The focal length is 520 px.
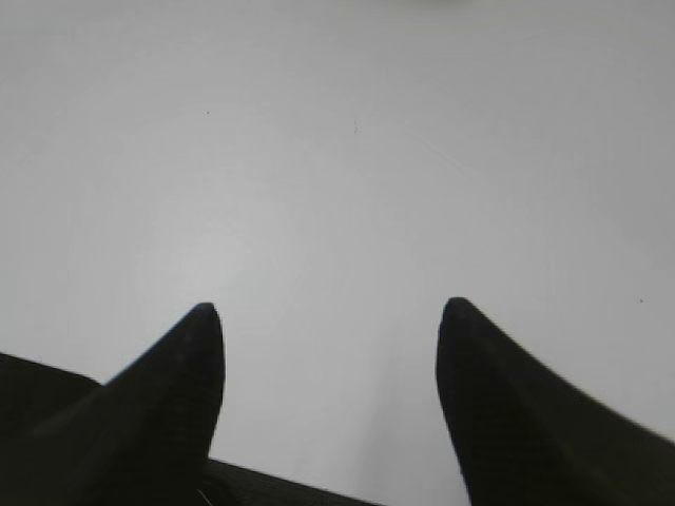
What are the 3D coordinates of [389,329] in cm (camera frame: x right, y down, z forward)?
(3.1, 6.0, 32.1)

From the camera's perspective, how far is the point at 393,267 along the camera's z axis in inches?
13.25

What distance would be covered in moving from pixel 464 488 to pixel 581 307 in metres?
0.135

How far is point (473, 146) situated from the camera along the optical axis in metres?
0.375

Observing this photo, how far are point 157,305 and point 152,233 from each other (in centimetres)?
4.8

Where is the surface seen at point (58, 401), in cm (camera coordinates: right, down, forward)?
(-15.9, 9.4, 29.4)

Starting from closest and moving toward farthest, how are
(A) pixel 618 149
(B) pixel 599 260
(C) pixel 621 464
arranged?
(C) pixel 621 464, (B) pixel 599 260, (A) pixel 618 149

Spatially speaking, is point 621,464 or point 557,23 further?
point 557,23

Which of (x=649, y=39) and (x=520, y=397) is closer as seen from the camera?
(x=520, y=397)

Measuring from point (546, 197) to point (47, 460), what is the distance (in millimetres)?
352

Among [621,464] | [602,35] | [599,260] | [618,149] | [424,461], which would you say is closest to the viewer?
[621,464]

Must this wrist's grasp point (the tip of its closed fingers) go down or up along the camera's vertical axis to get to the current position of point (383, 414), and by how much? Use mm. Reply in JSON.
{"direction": "down", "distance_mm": 80}

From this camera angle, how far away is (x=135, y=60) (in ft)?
1.267

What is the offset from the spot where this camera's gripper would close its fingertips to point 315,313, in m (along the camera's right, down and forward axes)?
(-0.014, 0.024, 0.201)

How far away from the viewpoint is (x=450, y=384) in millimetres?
112

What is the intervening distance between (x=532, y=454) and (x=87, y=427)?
6.2 cm

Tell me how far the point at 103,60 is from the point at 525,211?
0.323m

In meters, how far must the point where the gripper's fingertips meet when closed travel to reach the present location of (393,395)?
0.201

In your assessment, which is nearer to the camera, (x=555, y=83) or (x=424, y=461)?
(x=424, y=461)

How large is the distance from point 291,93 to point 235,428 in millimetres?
233

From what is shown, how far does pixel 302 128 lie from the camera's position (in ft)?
1.222

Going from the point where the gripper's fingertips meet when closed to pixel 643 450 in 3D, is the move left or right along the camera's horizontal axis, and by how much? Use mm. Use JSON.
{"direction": "right", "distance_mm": 39}

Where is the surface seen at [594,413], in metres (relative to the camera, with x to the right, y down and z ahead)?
(0.037, 0.026, 0.075)

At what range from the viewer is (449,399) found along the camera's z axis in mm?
113

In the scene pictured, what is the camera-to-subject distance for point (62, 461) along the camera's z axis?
64 millimetres

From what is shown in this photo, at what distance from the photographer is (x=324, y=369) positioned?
0.310 meters

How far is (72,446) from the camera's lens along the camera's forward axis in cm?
6.8
